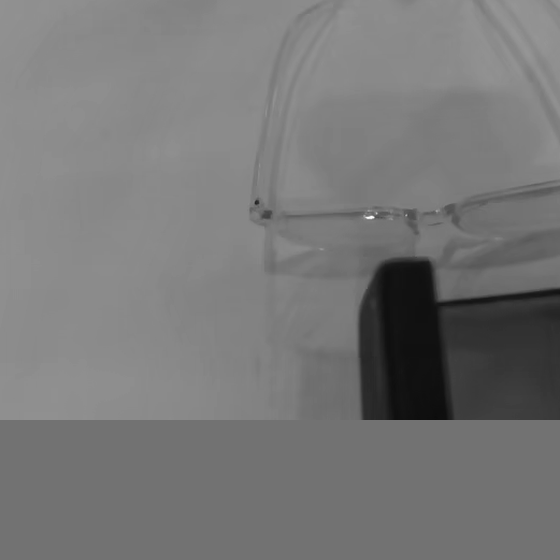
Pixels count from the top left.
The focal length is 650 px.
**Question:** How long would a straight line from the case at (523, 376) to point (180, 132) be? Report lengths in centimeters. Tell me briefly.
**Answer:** I get 21.6 cm.

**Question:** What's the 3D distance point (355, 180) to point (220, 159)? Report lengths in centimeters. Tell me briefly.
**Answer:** That's roughly 7.8 cm.

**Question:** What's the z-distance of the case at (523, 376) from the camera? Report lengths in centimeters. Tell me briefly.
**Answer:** The depth is 24.9 cm.

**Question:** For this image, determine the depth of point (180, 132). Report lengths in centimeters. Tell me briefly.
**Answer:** Roughly 36.7 cm.

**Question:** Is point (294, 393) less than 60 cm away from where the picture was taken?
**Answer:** Yes

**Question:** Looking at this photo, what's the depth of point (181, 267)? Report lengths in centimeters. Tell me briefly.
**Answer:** Roughly 33.5 cm from the viewpoint.

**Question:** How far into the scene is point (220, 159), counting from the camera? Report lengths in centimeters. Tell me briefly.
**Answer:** It's roughly 34.8 cm from the lens.

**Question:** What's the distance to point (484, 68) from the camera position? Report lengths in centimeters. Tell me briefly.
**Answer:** Roughly 30.3 cm from the viewpoint.

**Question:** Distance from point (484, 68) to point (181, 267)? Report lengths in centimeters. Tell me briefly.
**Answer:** approx 17.4 cm

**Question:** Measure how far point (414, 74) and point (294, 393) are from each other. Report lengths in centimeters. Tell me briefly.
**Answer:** About 15.9 cm, straight-line.

